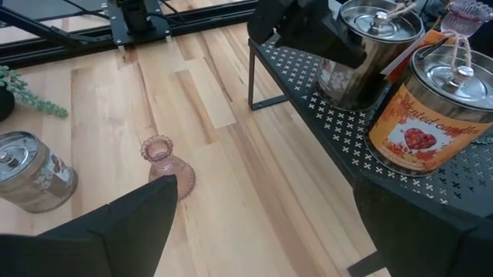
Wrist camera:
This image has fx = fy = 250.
the tin at 38,180 lateral offset (centimeters; count left as positive):
+26.4
lateral gap to the orange label at 418,138 (centimeters; count left as positive):
-13.0
tool tip to the orange label at 418,138 along axis (centimeters):
9.2
